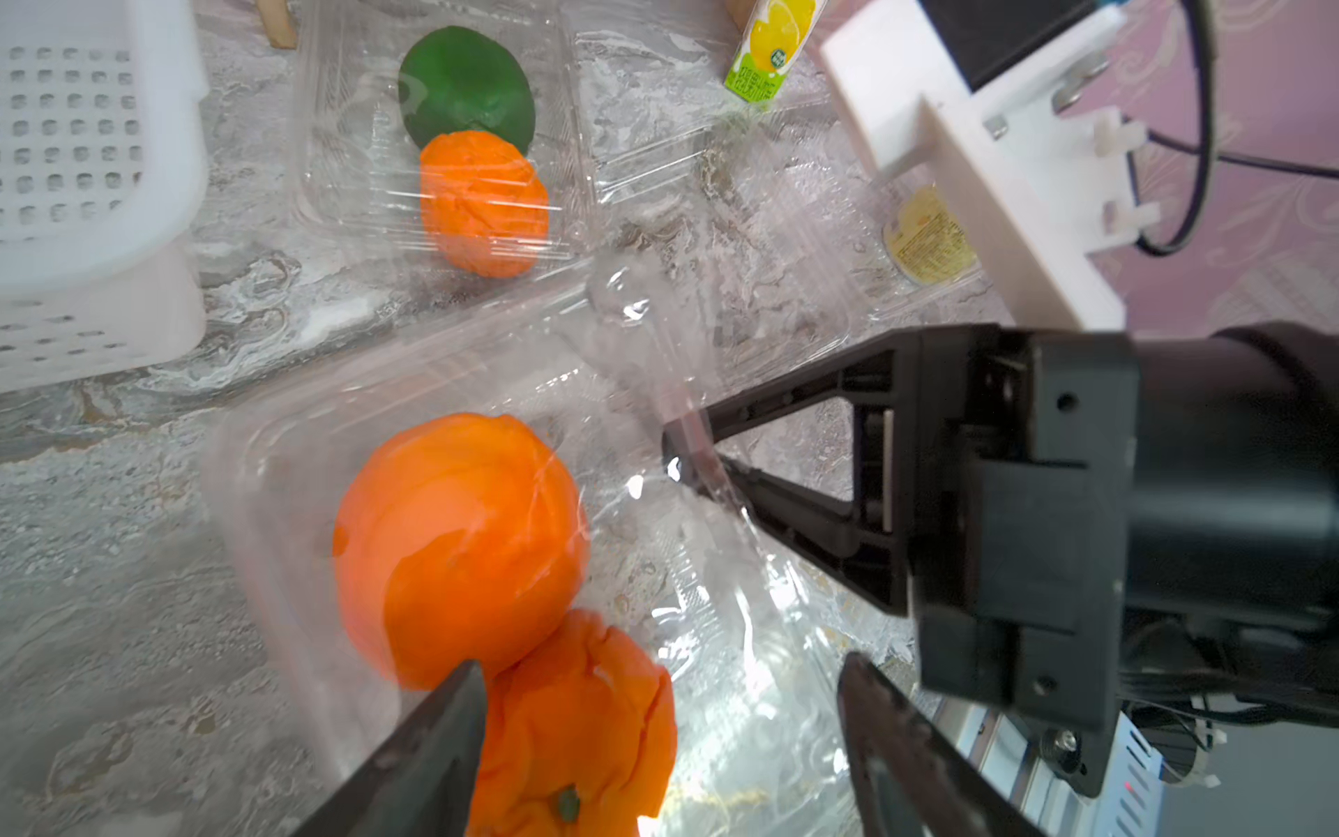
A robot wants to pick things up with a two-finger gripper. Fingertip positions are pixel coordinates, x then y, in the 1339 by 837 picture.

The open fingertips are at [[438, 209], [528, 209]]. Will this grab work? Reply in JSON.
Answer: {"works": false, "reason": "too_narrow"}

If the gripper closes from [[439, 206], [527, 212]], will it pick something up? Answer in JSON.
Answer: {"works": false, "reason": "too_narrow"}

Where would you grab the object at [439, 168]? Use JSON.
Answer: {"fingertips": [[398, 209], [565, 229]]}

